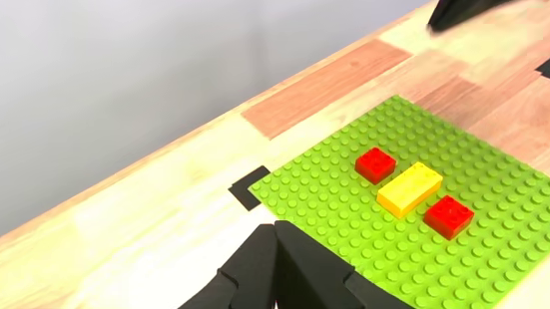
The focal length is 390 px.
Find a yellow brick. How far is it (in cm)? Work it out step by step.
Location: (410, 190)
Edges: (385, 208), (433, 169)
Size in the image = √((433 − 385)² + (208 − 169)²) = 62 px
Actual size ≈ 7.0 cm
Depth = focal length × actual size / size in the image = 390 × 7.0 / 62 = 44.0 cm
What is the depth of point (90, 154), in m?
1.092
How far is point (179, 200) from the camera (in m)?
0.482
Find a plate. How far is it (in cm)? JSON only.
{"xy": [479, 257], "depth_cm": 37.2}
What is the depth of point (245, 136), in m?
0.544
